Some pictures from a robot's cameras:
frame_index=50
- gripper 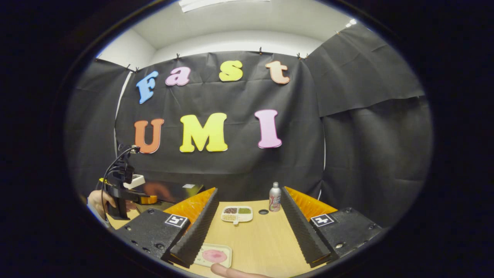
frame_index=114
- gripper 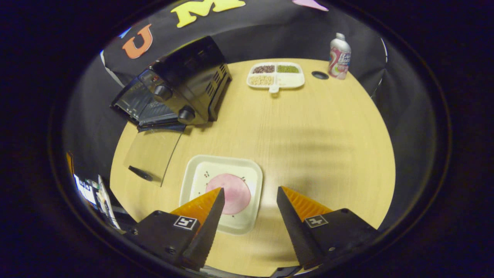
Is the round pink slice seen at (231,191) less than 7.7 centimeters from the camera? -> no
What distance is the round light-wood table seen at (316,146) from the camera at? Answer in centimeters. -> Depth: 19.0 centimeters.
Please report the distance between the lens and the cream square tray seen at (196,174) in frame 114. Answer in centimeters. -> Roughly 22.3 centimeters.
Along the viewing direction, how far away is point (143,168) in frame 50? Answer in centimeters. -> Estimated at 69.0 centimeters.
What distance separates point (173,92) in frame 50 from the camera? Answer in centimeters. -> Close to 78.3 centimeters.
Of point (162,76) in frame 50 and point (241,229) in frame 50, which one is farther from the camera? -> Point (162,76) in frame 50, it's more distant.
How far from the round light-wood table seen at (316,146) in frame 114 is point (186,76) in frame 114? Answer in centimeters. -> That's roughly 26.1 centimeters.
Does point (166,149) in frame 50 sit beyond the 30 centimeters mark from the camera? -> yes
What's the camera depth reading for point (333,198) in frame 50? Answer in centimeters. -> Close to 66.2 centimeters.
